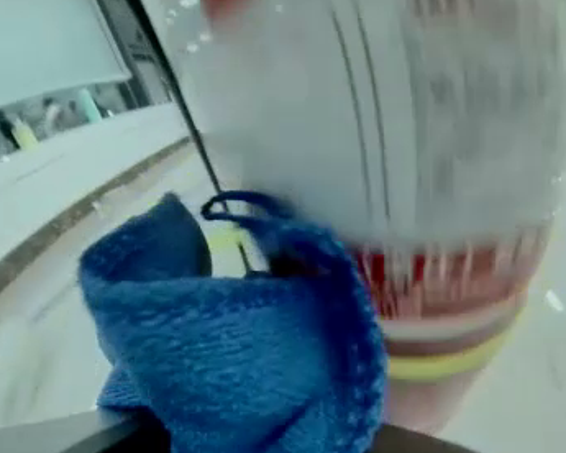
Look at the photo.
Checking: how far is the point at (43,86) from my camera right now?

99.5 cm

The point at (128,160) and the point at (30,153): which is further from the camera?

The point at (128,160)

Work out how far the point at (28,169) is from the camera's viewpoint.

64.6 cm

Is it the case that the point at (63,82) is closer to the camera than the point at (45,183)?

No

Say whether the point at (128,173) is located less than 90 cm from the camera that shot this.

No

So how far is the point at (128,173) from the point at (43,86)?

81.9 cm

